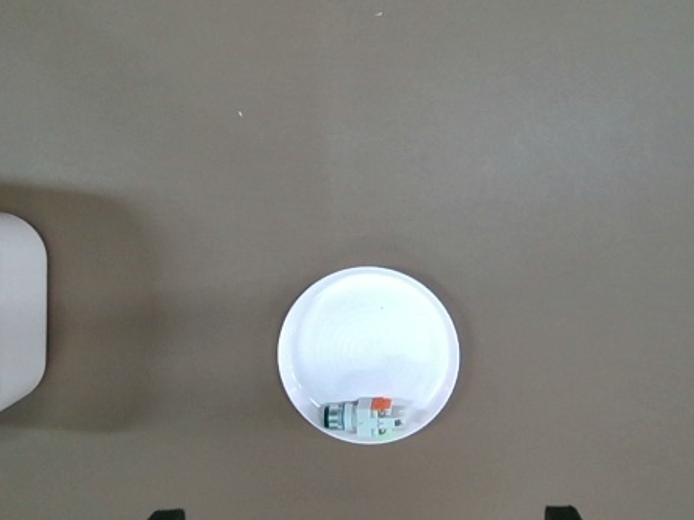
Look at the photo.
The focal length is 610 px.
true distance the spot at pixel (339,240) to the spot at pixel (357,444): 0.216 metres
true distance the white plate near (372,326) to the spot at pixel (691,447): 0.360 metres
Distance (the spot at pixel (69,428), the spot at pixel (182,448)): 0.126 metres
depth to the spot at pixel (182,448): 0.663 metres
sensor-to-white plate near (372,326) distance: 0.618 metres
